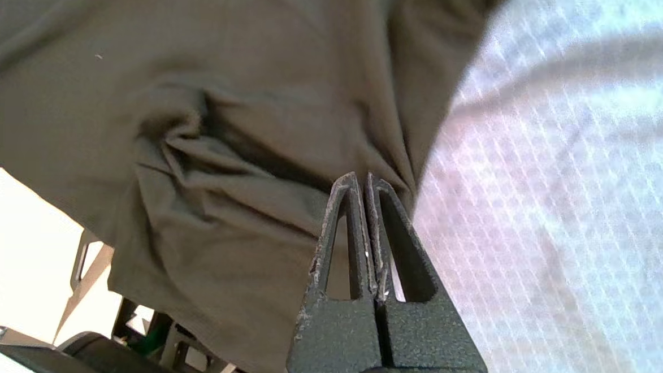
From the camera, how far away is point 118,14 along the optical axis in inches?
8.08

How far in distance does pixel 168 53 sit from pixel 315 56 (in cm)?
8.5

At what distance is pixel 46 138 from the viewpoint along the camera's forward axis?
24.1 centimetres

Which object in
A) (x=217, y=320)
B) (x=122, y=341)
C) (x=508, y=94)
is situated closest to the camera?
(x=508, y=94)

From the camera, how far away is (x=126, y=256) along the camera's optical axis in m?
0.243

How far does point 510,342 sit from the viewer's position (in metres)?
0.205

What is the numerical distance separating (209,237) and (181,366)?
67.4 cm

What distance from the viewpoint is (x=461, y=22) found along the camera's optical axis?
6.65 inches

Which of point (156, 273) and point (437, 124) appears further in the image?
point (156, 273)

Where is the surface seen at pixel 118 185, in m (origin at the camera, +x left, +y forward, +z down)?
(0.141, 0.241, -0.001)

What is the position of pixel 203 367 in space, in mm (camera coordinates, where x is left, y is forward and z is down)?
(269, 760, 379)

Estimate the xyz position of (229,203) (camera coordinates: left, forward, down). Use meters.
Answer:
(0.057, 0.203, 0.010)

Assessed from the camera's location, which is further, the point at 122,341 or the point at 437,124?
the point at 122,341

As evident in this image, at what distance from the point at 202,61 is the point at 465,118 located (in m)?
0.146

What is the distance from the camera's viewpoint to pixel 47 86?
22.5cm

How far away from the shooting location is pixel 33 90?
8.99 inches

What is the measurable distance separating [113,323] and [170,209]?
0.649m

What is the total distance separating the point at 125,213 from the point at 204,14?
12.8 cm

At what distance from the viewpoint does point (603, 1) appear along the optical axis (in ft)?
0.520

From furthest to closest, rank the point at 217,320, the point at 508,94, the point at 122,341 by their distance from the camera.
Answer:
the point at 122,341
the point at 217,320
the point at 508,94

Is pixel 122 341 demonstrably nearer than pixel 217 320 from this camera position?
No

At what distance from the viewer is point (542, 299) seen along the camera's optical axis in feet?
0.642

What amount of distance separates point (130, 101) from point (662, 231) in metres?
0.295
